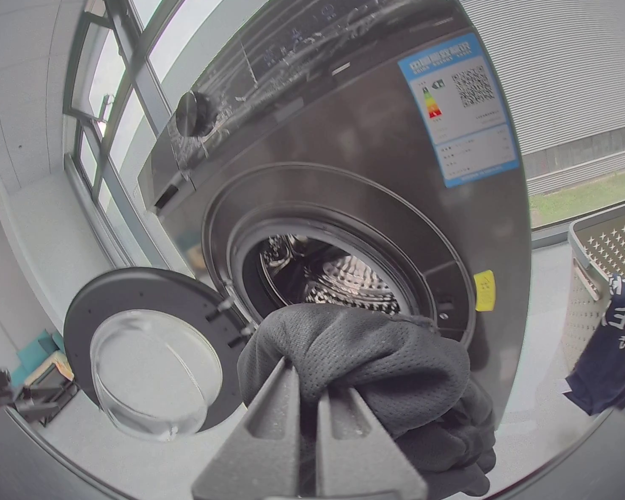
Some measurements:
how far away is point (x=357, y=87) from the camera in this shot 155 millimetres
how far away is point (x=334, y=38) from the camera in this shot 132 millimetres
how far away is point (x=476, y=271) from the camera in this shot 196 millimetres
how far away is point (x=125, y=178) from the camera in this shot 1887 millimetres
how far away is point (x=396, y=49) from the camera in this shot 125 millimetres
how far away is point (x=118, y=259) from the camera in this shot 2831 millimetres
